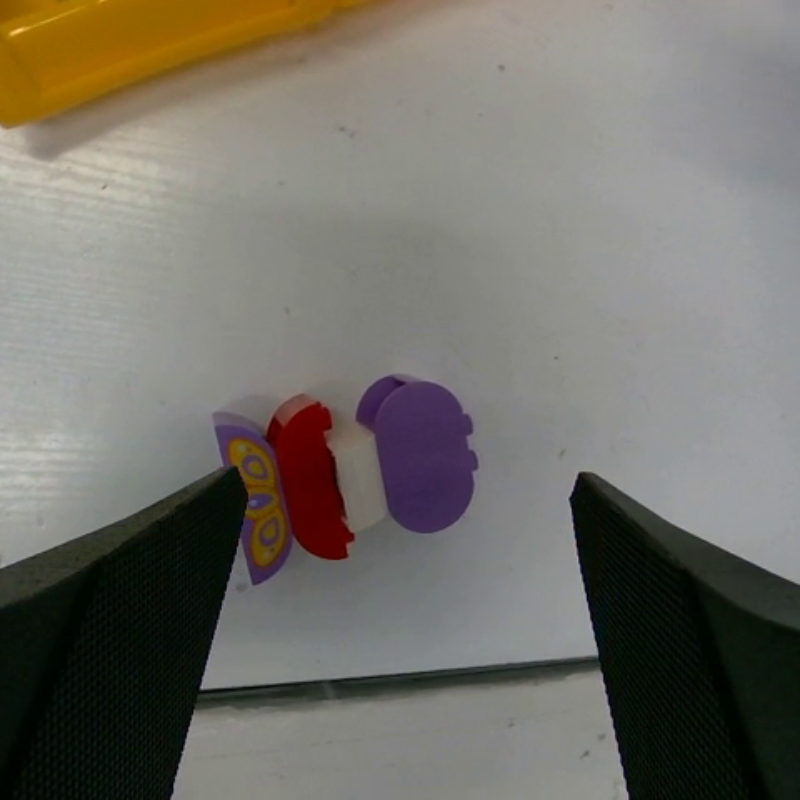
Say how far the tool tip is from the orange-yellow tray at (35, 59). Give it in centimeters. No need to be exact. Leave out the unit. Answer: 17
